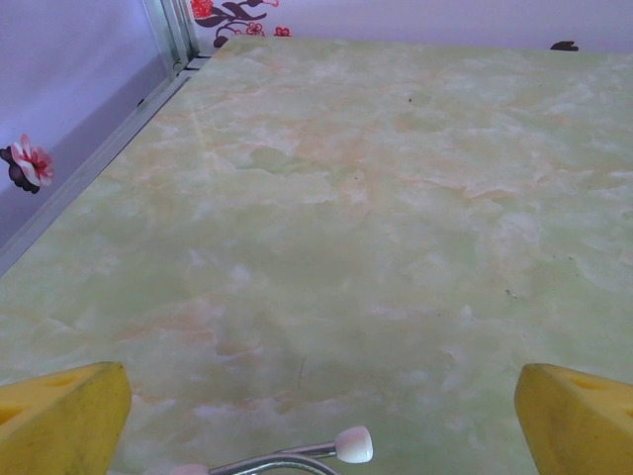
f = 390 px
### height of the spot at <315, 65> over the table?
~0.000 m.

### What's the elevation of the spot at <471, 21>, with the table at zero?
~0.019 m.

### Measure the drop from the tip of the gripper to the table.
~0.075 m.

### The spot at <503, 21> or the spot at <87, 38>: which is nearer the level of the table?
The spot at <503, 21>.

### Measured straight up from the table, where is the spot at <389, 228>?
~0.000 m.

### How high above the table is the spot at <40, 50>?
~0.051 m.

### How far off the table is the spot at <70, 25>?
~0.055 m.

